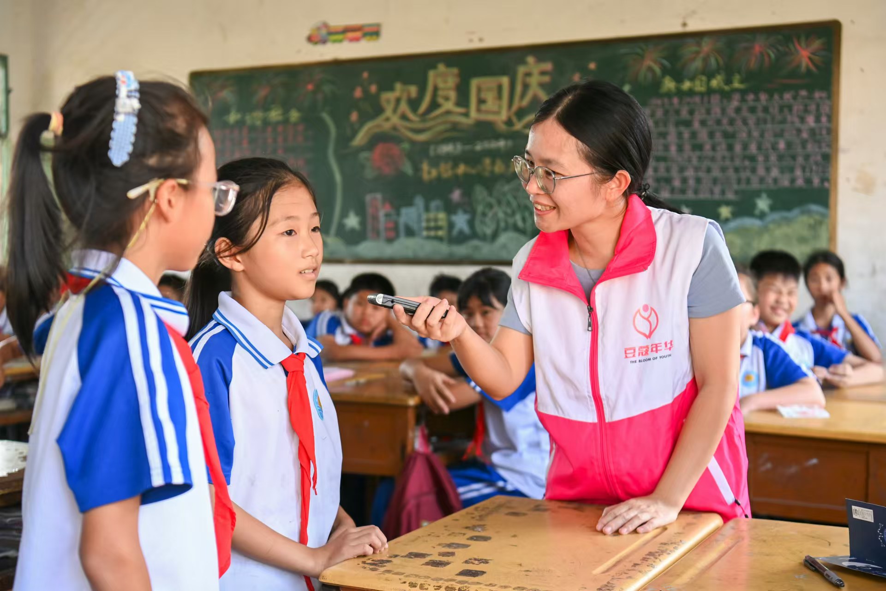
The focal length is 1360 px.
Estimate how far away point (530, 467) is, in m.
3.046
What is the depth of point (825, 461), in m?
2.892
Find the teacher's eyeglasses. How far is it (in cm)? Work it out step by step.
Position in the image: (540, 175)
Endpoints: (514, 168), (595, 174)
Size in pixels = sqrt((595 - 514)^2 + (174 - 168)^2) = 81 px
Physical size: about 12.3 cm
Distance = focal length * physical size / size in pixels = 1360 * 12.3 / 81 = 206.5 cm
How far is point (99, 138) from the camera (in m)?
1.520
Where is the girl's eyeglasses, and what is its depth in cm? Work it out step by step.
Position in the image: (217, 189)
Endpoints: (127, 191), (236, 195)
Size in pixels = sqrt((236 - 127)^2 + (195 - 191)^2) = 109 px
Physical size: about 13.1 cm
Distance = focal length * physical size / size in pixels = 1360 * 13.1 / 109 = 163.4 cm
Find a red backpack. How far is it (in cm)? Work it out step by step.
Position in the image: (421, 492)
Endpoints: (398, 537), (426, 430)
Size in pixels = sqrt((426 - 398)^2 + (537 - 430)^2) = 111 px
Physical size: about 25.3 cm
Distance = focal length * physical size / size in pixels = 1360 * 25.3 / 111 = 310.0 cm
